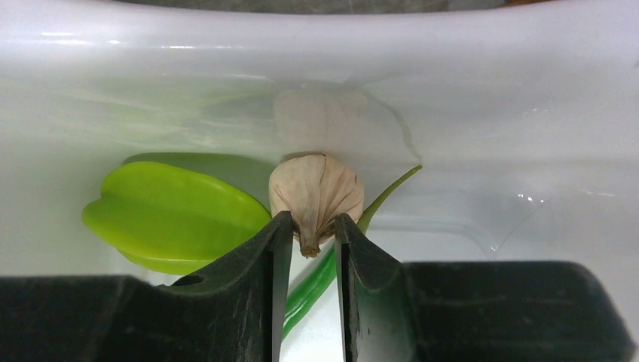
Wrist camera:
Estimate the distance from the camera to pixel <502, 295>. Measure in cm. ~3.2 cm
Not the pixel distance, the real one: how far is pixel <515, 159> from pixel <316, 158>? Measure in cm. ~10.6 cm
Pixel <515, 159> — depth? Measure in cm. ~17.2 cm
Quick check: how far is pixel <533, 237> from pixel <502, 295>? Measure in cm. ~18.7 cm
distance pixel <325, 213> and pixel <56, 253>
Measure in cm. ~13.5 cm
